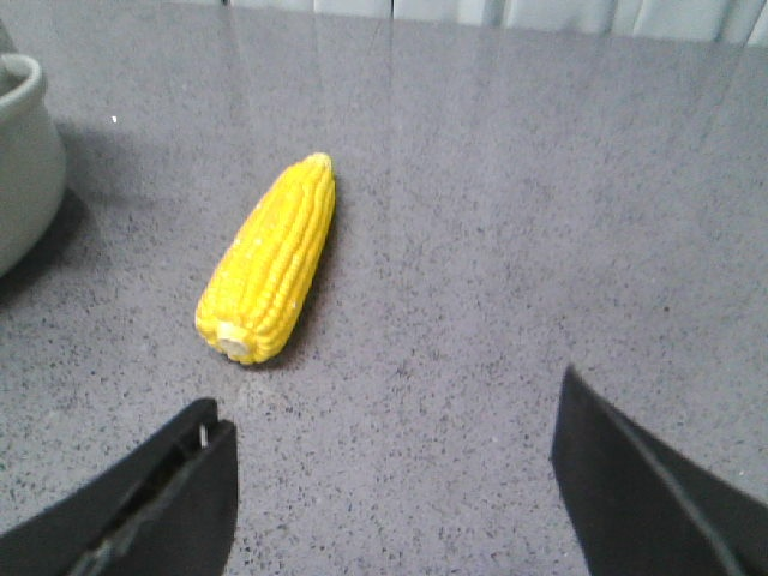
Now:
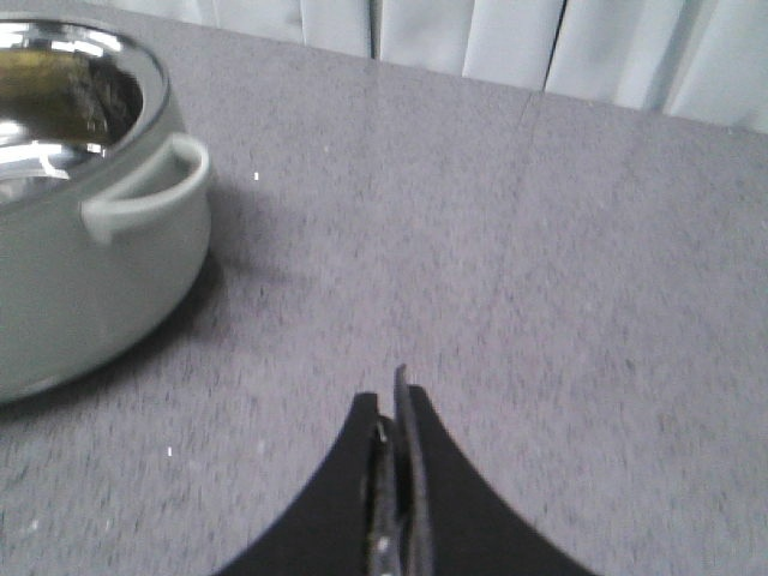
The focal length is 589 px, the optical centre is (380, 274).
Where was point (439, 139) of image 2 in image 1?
[296, 68]
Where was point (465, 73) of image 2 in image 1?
[316, 9]
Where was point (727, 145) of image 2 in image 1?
[558, 45]
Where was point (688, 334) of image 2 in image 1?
[528, 199]
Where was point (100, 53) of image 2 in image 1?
out of view
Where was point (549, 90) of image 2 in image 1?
[396, 16]
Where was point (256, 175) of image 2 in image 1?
[114, 118]
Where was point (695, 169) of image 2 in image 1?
[531, 68]
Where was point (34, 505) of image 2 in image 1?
out of view
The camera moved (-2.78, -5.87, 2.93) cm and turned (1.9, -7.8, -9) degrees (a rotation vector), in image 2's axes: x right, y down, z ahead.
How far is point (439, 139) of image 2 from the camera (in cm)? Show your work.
Match in image 1: (296, 68)
Lens distortion: small
Corrected for the turn = (296, 68) rotated by (-1.9, 7.8, 9) degrees = (408, 87)
Shift in y = 87 - 139 = -52 px
Pixels from centre = 87 - 274 = -187 px
Depth = (focal length · move down - pixels from centre · move ahead) / shift = (589 · (-5.87) - (-187) · 2.93) / (-52) = (-3457.43 - (-547.91)) / (-52) = -2909.52 / (-52) = 56.0 cm
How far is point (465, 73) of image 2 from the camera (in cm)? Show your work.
Match in image 1: (316, 9)
Lens distortion: small
Corrected for the turn = (316, 9) rotated by (-1.9, 7.8, 9) degrees = (436, 32)
Shift in y = 32 - 73 = -41 px
Pixels from centre = 32 - 274 = -242 px
Depth = (focal length · move down - pixels from centre · move ahead) / shift = (589 · (-5.87) - (-242) · 2.93) / (-41) = (-3457.43 - (-709.06)) / (-41) = -2748.37 / (-41) = 67.0 cm
